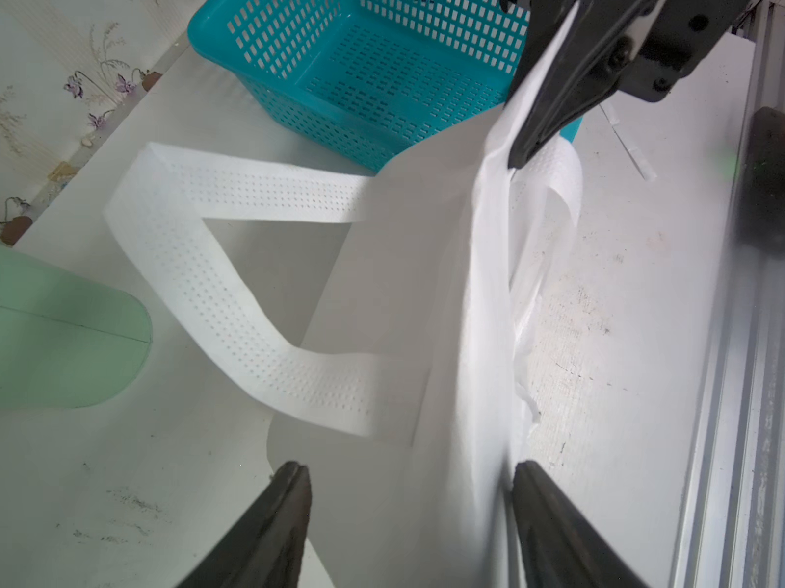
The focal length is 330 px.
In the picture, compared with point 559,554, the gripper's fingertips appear higher.
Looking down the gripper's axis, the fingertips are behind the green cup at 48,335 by 12.6cm.
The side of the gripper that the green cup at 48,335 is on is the left.
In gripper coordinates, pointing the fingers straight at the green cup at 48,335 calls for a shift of 24.9cm left and 4.0cm down.
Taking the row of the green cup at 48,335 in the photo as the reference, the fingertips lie below it.
